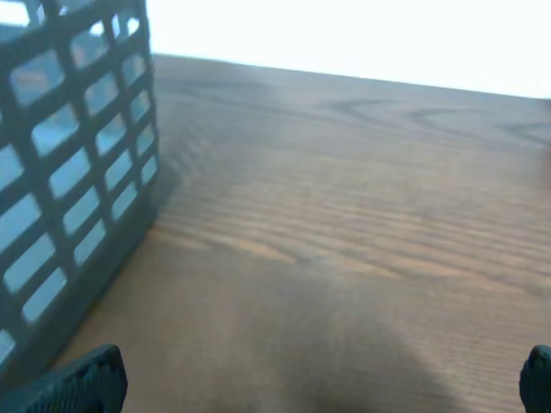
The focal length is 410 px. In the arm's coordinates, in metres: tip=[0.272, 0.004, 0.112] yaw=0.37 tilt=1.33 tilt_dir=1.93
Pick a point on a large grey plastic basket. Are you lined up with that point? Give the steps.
Large grey plastic basket: at (39, 131)
Going straight down, the gripper lands: below the picture
Offset right in the picture ≈ -0.114 m
Offset up in the picture ≈ 0.097 m
Picture right, in the arm's axes = (cos(yaw), sin(yaw)) = (cos(0.37), sin(0.37)) = (0.932, 0.362)
Picture up, in the arm's axes = (-sin(yaw), cos(yaw)) = (-0.362, 0.932)
Move = offset right × picture right + offset up × picture up = -0.114 × (0.932, 0.362) + 0.097 × (-0.362, 0.932) = (-0.141, 0.049) m
Goal = tip + move = (0.272, 0.004) + (-0.141, 0.049) = (0.131, 0.053) m
Length of the move = √((-0.141)² + 0.049²) = 0.149 m
Lined up (within 0.02 m)? 0.149 ≥ 0.02, so no
